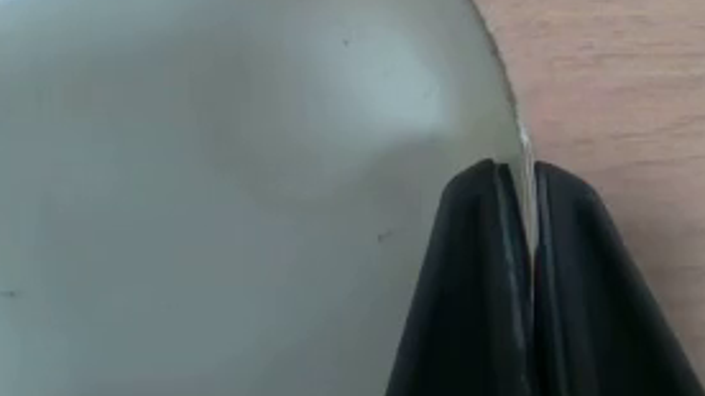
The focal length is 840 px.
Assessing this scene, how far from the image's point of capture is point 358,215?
5.62 inches

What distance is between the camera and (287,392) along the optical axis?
0.138 meters

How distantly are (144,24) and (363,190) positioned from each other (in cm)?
5.4

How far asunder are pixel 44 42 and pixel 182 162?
38mm

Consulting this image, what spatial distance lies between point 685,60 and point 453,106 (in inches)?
1.64

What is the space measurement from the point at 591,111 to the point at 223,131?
2.57 inches

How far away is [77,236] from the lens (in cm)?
15.5

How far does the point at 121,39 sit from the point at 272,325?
0.063 meters

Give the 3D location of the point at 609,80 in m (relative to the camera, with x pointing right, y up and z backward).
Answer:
(0.045, 0.020, -0.141)

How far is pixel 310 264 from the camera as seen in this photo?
14.3 cm

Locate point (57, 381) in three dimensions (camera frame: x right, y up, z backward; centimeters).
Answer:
(-5.0, -3.2, -14.9)

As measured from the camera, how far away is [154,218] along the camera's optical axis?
0.153 m

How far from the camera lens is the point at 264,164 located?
0.150 meters

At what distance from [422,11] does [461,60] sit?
11 mm

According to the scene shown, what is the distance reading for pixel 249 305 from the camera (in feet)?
0.472

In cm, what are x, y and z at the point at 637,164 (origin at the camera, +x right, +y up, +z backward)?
(4.8, 0.6, -13.6)

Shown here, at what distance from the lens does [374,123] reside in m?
0.146

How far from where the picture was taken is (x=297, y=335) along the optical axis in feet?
0.460
